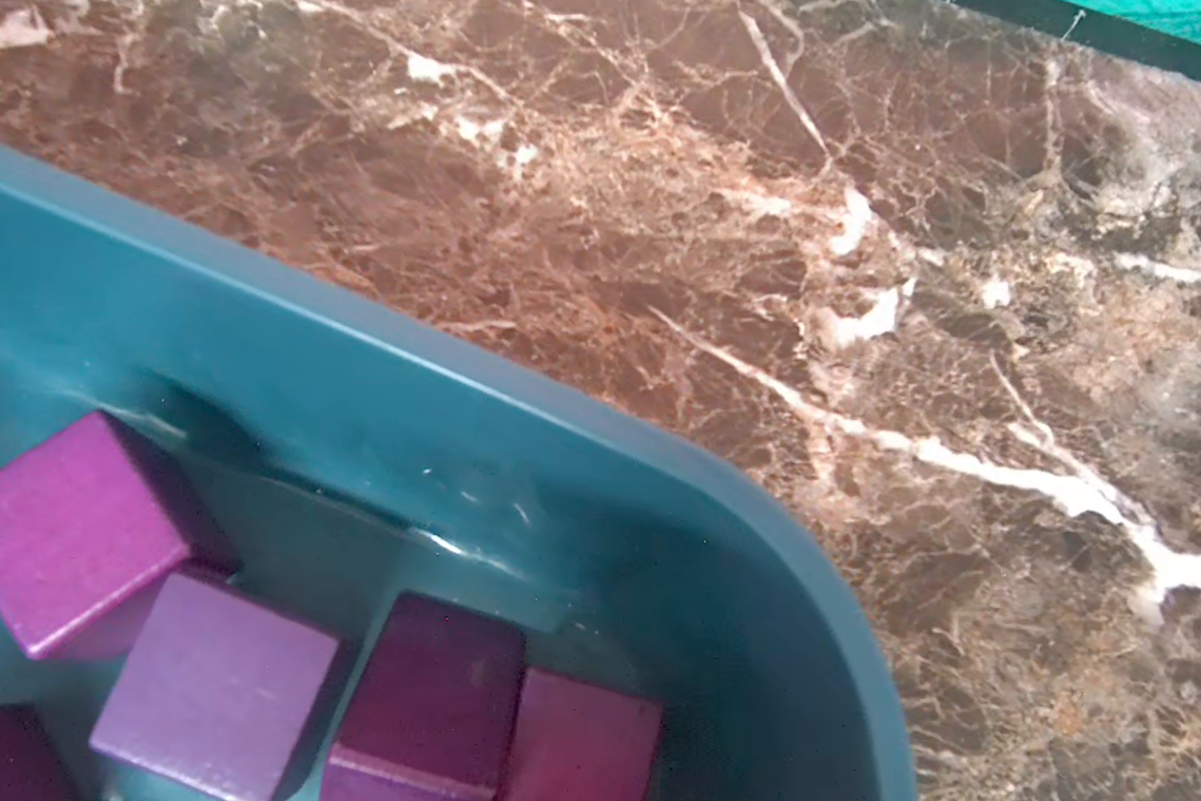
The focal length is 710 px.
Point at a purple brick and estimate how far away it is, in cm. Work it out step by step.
Position in the image: (425, 732)
Opposite edges: (337, 736), (498, 782)
Size in the image = √((498 − 337)² + (782 − 736)²) = 167 px
Real size ≈ 2.9 cm
Distance = focal length × real size / size in the image = 710 × 2.9 / 167 = 12.3 cm
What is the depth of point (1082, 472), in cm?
18.7
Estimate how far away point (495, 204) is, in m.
0.18
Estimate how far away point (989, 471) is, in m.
0.18
